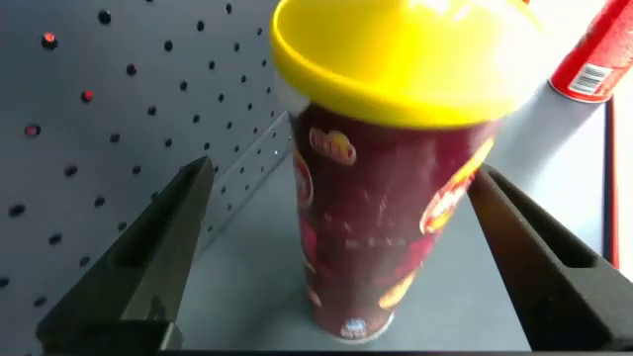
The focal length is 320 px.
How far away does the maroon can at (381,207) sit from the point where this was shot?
10.3cm.
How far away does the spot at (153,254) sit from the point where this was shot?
8.0cm.
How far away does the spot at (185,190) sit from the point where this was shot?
10.3cm.
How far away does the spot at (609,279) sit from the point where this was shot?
7.4cm.
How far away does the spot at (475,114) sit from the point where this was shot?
7.8cm.
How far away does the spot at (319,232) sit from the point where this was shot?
12.8cm.
